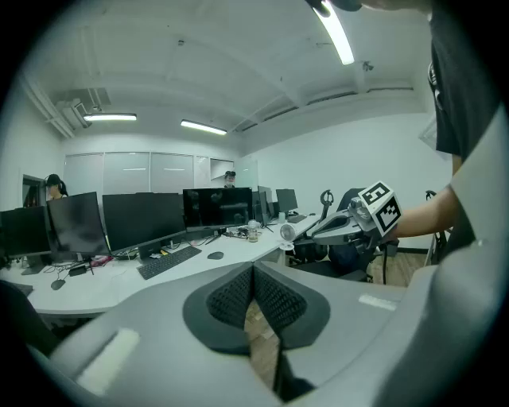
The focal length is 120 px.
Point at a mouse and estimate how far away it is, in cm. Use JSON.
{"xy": [218, 254], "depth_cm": 73.5}
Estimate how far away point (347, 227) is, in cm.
20.6
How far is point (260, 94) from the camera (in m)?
2.429
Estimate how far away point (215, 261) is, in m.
0.667
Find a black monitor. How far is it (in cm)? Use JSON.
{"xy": [209, 208], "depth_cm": 99.0}
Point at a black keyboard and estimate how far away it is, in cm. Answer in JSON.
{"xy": [167, 261], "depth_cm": 59.2}
